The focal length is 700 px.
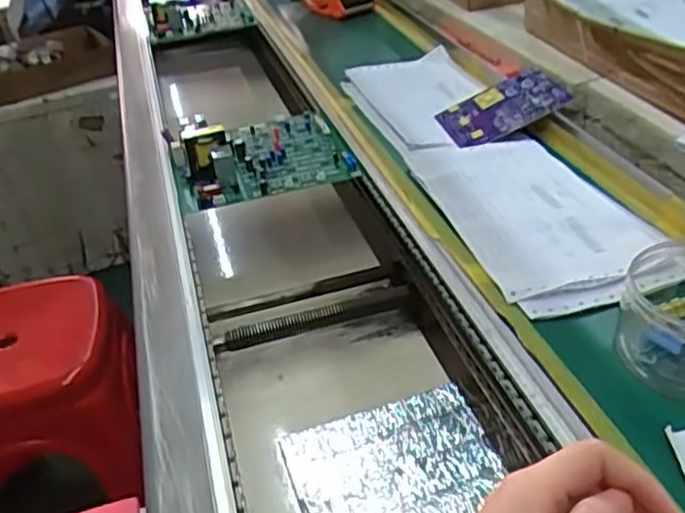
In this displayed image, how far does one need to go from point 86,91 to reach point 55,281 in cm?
85.1

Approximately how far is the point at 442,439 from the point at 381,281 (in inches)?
7.62

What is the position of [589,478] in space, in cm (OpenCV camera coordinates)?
(10.4, 9.4, 29.0)

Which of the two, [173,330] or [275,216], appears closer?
[173,330]

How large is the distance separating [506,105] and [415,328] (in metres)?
0.267

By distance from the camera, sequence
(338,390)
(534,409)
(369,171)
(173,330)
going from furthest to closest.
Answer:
1. (369,171)
2. (338,390)
3. (173,330)
4. (534,409)

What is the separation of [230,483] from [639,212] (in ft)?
1.324

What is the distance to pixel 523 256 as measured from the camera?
1.741 feet

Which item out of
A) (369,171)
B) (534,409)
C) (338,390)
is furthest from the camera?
(369,171)

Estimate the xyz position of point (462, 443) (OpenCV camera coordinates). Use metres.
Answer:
(0.093, 0.144, 0.534)

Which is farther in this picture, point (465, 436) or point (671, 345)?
point (465, 436)

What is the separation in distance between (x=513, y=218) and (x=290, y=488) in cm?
28.1

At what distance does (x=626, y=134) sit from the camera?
703 mm

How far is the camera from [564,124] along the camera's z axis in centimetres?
69.9

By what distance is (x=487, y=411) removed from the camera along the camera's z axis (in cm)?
55.7

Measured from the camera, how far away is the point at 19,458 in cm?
131.6

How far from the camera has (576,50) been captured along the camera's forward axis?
2.576ft

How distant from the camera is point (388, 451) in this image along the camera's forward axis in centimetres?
53.8

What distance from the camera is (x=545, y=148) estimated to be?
26.89 inches

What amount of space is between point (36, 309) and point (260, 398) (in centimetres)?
65.8

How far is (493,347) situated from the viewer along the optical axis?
479mm

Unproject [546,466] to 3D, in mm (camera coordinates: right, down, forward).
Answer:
(86, 89, 292)

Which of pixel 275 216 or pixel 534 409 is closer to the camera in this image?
pixel 534 409
